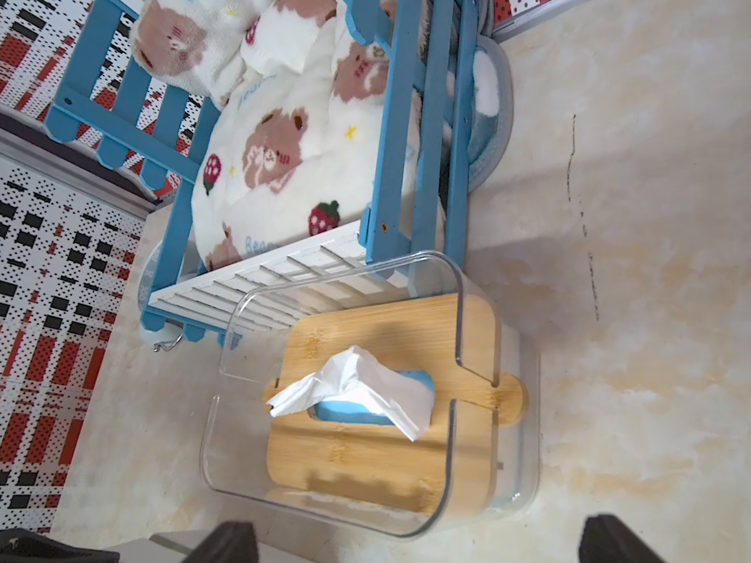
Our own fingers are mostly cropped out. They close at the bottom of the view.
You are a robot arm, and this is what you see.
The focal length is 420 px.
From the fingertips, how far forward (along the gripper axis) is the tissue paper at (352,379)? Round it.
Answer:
12 centimeters
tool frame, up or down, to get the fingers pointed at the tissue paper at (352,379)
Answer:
down
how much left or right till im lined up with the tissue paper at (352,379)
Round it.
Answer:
left 3 centimeters
